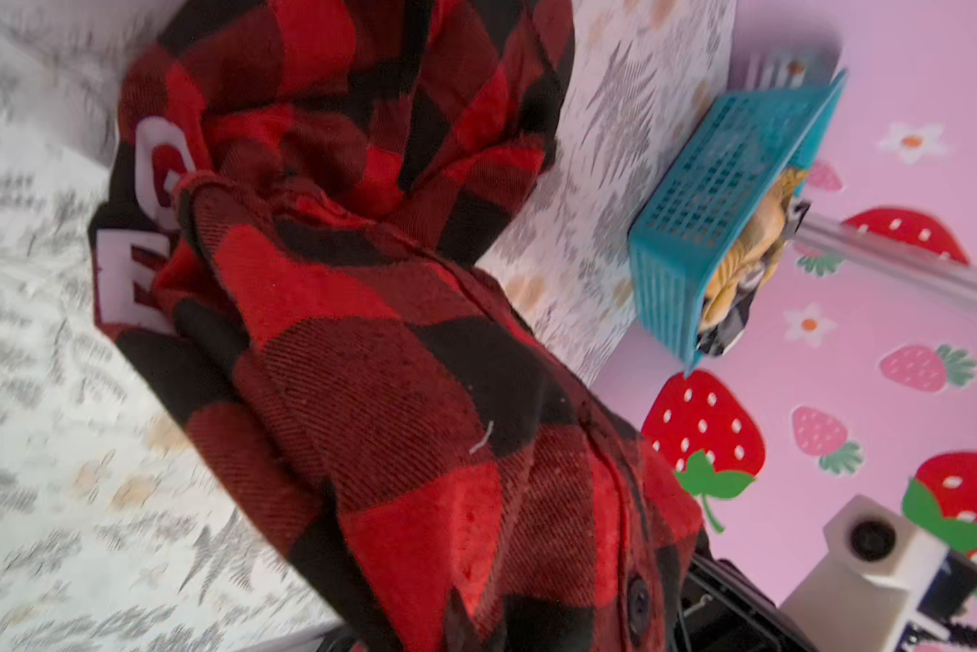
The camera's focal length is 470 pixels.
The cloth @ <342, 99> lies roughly 6.8 in from the fingertips.
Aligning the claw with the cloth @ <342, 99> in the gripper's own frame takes 1.2 in to the left and 3.2 in up.
